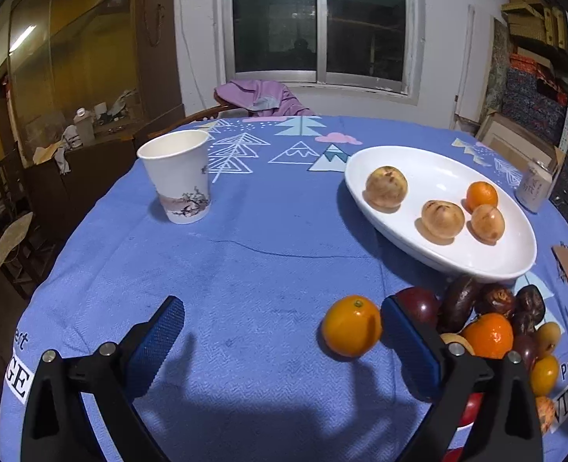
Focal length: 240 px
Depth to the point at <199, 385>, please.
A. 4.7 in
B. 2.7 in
A
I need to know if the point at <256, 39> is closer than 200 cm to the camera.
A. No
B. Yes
B
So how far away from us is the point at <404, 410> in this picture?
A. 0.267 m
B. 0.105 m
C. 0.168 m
B
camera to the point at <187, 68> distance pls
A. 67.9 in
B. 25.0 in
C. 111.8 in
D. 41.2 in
D
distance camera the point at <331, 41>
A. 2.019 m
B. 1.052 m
B
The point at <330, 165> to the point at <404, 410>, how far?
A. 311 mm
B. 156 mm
A
